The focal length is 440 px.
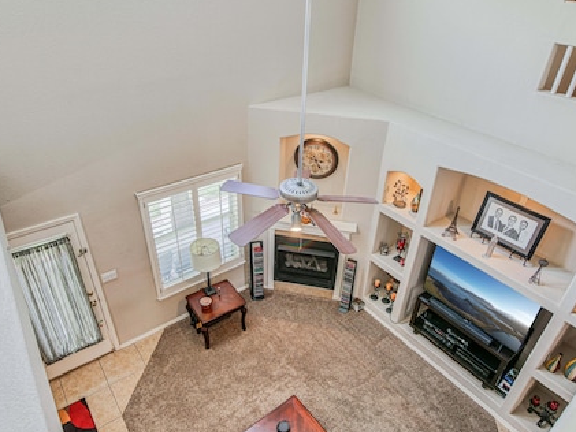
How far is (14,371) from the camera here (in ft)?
6.52

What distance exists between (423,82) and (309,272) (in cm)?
300

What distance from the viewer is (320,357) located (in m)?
5.65

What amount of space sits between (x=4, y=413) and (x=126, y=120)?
10.7 ft

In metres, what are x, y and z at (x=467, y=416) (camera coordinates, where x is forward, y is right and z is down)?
(5.06, 2.03, 2.26)

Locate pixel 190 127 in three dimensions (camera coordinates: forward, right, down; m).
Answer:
(4.99, -1.10, -1.00)

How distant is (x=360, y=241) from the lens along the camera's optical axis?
19.3 ft

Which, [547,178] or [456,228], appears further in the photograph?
[456,228]

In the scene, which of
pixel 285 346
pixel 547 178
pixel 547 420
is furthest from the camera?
pixel 285 346

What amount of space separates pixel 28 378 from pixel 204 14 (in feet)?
12.5

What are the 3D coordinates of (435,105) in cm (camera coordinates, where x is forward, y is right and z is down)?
(528, 177, -132)

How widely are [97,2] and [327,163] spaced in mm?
3091

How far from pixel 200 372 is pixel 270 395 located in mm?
911

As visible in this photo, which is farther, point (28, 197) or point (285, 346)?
point (285, 346)

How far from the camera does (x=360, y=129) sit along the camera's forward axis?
203 inches

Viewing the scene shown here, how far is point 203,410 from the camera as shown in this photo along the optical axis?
5.01 metres

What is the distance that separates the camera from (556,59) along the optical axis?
424 centimetres

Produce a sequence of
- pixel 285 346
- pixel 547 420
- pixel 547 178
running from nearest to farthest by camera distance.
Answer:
pixel 547 178 → pixel 547 420 → pixel 285 346

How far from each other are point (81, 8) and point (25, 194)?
5.86 ft

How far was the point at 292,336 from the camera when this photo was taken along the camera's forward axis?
19.4ft

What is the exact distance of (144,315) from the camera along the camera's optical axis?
18.9ft

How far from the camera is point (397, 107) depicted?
18.3ft

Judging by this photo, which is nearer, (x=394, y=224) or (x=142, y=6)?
(x=142, y=6)
